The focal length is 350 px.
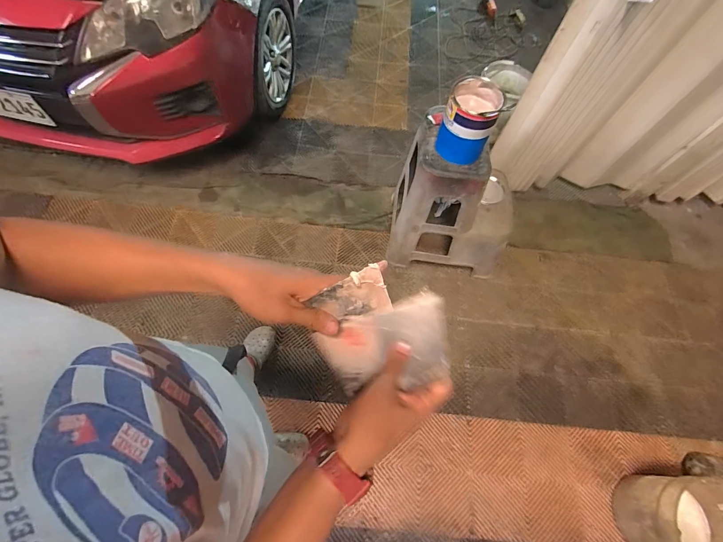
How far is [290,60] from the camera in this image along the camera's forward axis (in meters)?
1.912

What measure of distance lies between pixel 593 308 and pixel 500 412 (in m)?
0.697

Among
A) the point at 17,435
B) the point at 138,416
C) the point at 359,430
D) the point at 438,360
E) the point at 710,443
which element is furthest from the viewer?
the point at 710,443

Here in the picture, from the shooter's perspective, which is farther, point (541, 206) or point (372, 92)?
point (372, 92)

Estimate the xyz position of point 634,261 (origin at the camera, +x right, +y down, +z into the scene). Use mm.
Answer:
(1359, -45, 1722)

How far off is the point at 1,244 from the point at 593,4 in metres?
1.504

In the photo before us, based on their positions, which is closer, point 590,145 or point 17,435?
point 17,435

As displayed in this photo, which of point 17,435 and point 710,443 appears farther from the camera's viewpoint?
point 710,443

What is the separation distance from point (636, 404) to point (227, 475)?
5.574 ft

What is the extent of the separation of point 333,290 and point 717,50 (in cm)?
177.0

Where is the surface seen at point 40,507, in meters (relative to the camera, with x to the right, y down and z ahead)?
(-0.174, 0.128, 0.187)

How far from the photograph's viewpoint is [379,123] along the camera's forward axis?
2027mm

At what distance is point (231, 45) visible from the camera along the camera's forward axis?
134.8cm

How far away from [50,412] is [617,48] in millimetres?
1547

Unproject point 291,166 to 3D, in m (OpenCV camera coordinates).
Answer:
(-0.369, -0.551, 1.813)

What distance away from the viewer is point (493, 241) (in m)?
1.456

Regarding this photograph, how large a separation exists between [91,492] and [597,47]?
61.40 inches

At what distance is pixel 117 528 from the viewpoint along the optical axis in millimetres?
219

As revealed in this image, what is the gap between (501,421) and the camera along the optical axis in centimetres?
140.3

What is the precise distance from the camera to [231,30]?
1.314 meters

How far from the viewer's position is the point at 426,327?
0.402 metres

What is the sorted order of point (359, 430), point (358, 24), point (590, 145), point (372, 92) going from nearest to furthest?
1. point (359, 430)
2. point (590, 145)
3. point (372, 92)
4. point (358, 24)

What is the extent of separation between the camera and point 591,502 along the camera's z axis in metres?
1.303
